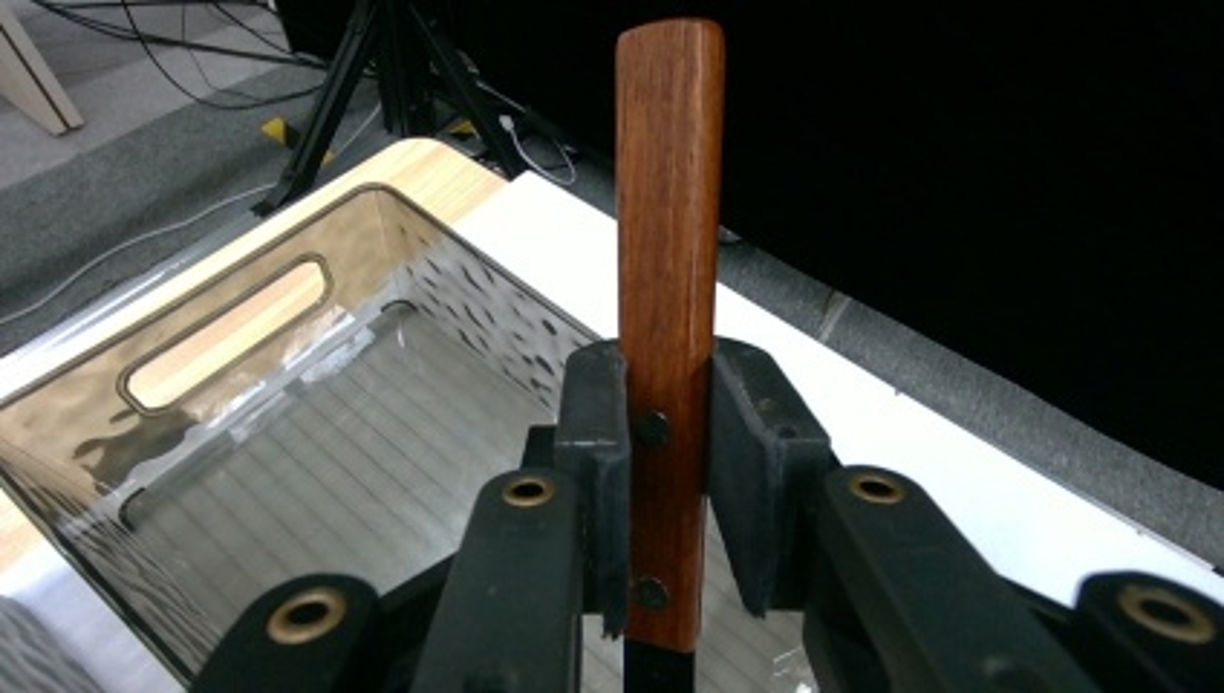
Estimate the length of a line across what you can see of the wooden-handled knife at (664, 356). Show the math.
Actual size ≈ 1.2 cm
Endpoints: (624, 356), (711, 356)
Apparent size = 711 − 624 = 87 px
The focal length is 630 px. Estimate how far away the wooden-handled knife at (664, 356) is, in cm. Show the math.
Depth = focal length × actual size / apparent size = 630 × 1.2 / 87 = 8.7 cm
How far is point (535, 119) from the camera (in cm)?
135.7
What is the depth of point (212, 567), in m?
0.236
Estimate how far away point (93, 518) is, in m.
0.218
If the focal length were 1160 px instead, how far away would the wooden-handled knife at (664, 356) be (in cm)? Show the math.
Depth = focal length × actual size / apparent size = 1160 × 1.2 / 87 = 16.0 cm
